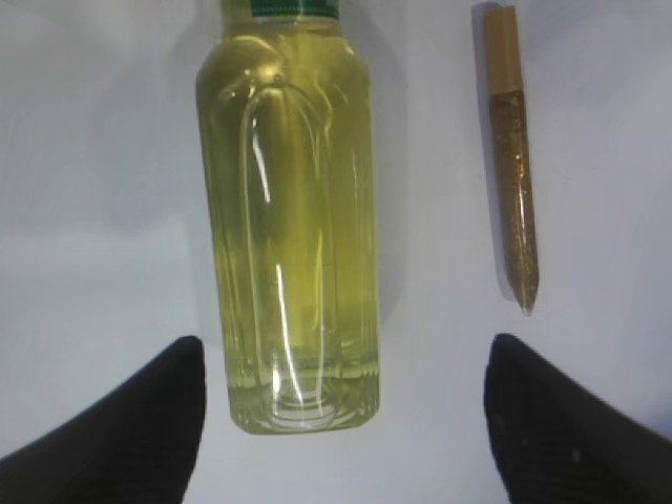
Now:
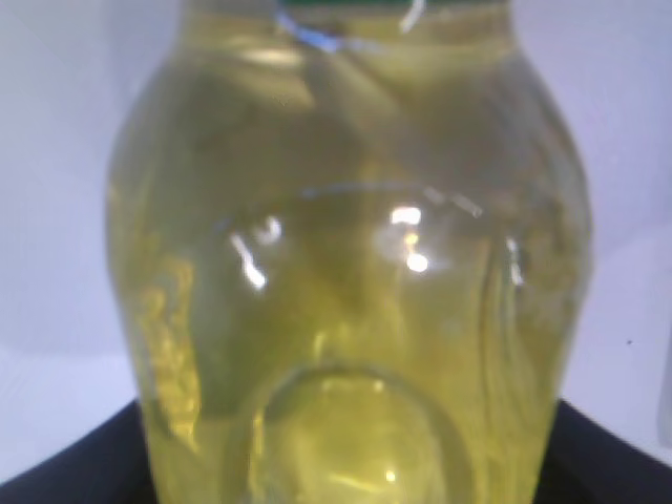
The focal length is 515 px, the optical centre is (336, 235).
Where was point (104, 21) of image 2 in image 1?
[191, 51]
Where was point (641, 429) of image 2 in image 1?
[488, 284]
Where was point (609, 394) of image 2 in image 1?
[463, 257]
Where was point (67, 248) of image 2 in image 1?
[163, 166]
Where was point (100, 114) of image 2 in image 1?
[186, 94]
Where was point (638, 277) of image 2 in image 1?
[463, 180]
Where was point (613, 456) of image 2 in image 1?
on the gripper
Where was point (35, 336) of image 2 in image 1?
[139, 221]
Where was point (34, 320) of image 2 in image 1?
[139, 210]
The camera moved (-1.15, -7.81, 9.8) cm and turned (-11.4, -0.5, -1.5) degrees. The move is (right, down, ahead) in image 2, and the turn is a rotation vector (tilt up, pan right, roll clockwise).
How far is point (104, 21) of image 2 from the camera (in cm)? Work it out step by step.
Match in image 1: (191, 51)
Lens distortion: small
Corrected for the turn = (191, 51) rotated by (11.4, 0.5, 1.5) degrees = (188, -79)
Disparity in y = -79 - 21 = -100 px
Pixels from centre = -79 - 235 = -314 px
Depth = (focal length * move down - pixels from centre * move ahead) / disparity = (515 * (-7.81) - (-314) * 9.8) / (-100) = (-4022.15 - (-3077.2)) / (-100) = -944.95 / (-100) = 9.4 cm
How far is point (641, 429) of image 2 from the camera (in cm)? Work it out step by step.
Match in image 1: (488, 284)
Lens distortion: small
Corrected for the turn = (488, 284) rotated by (11.4, 0.5, 1.5) degrees = (493, 185)
Disparity in y = 185 - 429 = -244 px
Pixels from centre = 185 - 235 = -50 px
Depth = (focal length * move down - pixels from centre * move ahead) / disparity = (515 * (-7.81) - (-50) * 9.8) / (-244) = (-4022.15 - (-490)) / (-244) = -3532.15 / (-244) = 14.5 cm
